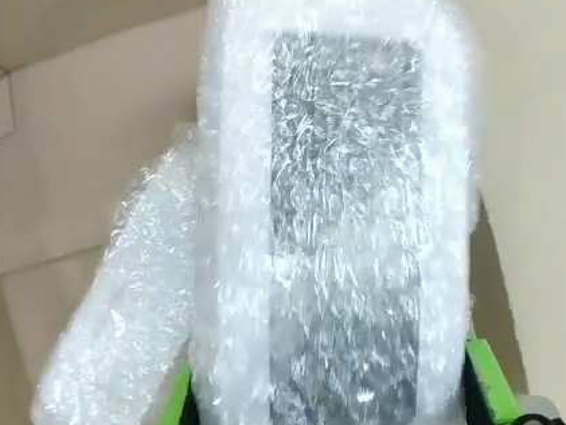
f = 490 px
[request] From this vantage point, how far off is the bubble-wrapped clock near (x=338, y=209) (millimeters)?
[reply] 113 mm
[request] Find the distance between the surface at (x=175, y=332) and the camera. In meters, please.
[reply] 0.192 m
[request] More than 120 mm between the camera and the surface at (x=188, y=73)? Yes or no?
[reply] Yes
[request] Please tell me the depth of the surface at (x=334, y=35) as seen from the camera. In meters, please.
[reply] 0.112 m
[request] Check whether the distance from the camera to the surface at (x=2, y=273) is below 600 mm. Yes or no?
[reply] Yes
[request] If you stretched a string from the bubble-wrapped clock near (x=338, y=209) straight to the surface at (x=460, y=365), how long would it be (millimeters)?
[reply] 53 mm
